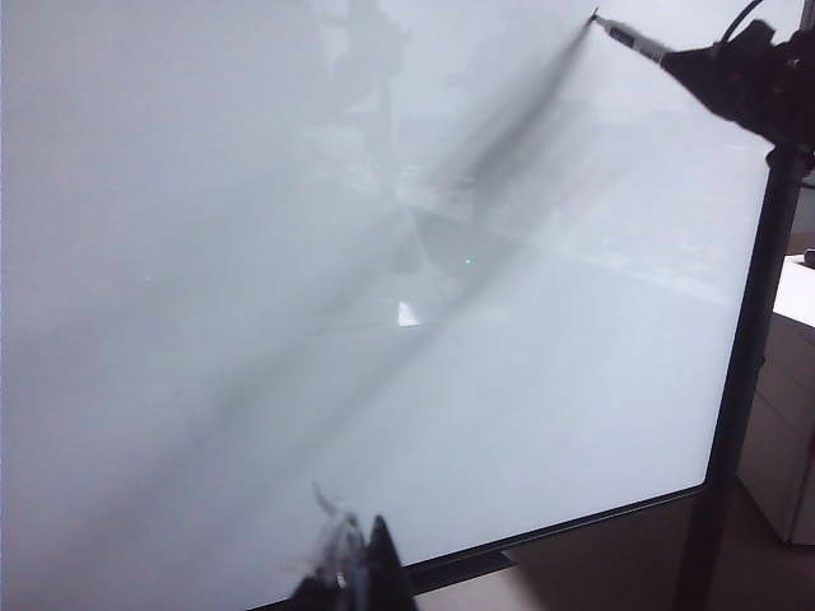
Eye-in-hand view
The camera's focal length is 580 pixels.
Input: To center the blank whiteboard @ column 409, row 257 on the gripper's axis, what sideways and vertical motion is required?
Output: It's 0.3 cm to the left and 12.9 cm down.
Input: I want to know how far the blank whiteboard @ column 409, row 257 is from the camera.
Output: I'd estimate 50.9 cm.
